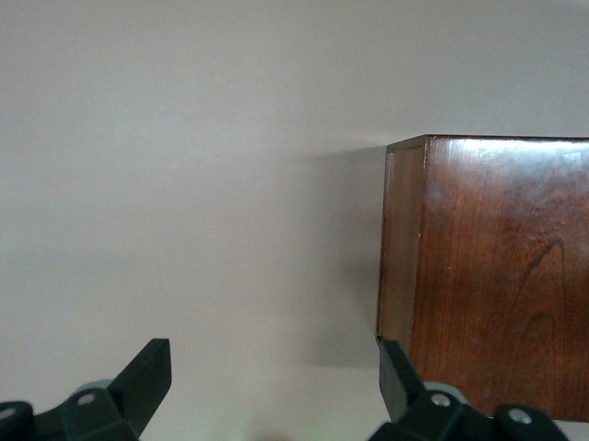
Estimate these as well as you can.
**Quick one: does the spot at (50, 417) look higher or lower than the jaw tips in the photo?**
Lower.

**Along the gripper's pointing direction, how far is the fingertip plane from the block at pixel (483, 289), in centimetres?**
About 25.2 centimetres.

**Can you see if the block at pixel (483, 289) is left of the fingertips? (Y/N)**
N

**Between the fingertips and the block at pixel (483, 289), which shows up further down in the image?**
The fingertips.

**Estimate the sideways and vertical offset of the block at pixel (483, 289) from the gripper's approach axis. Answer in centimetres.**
Right 23.0 centimetres, down 3.7 centimetres.

